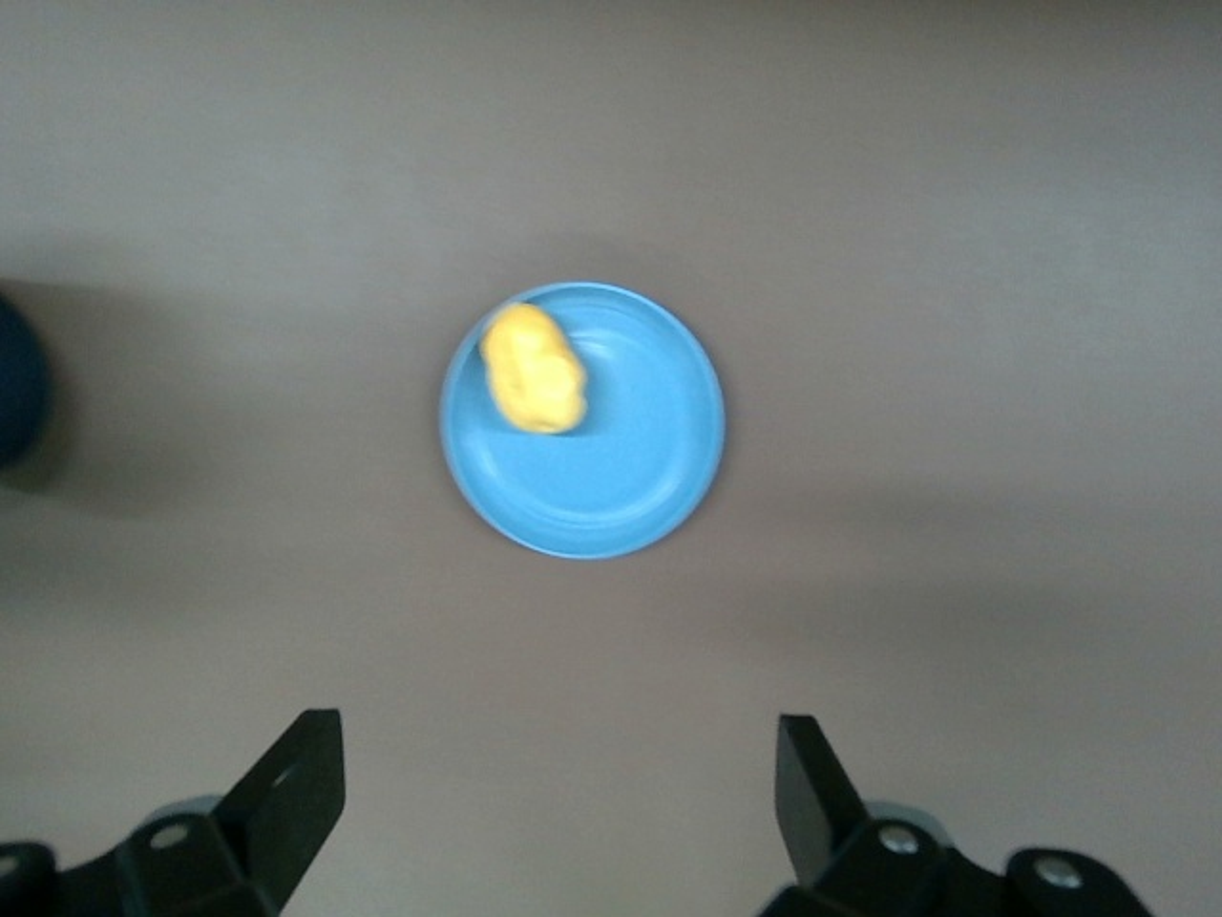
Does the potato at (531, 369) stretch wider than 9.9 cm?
no

